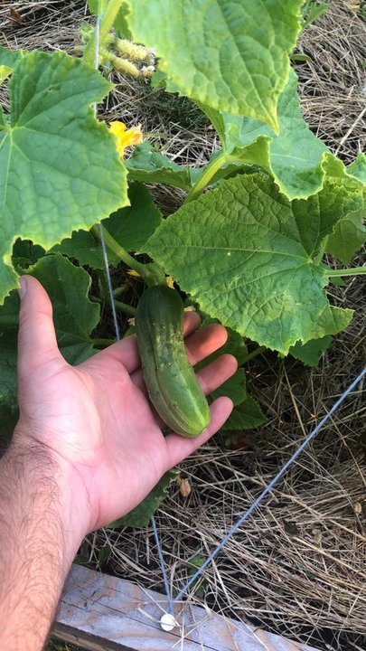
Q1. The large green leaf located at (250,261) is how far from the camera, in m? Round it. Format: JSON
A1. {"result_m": 0.68}

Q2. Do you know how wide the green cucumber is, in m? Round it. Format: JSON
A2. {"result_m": 0.03}

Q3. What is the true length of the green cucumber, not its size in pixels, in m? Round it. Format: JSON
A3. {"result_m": 0.12}

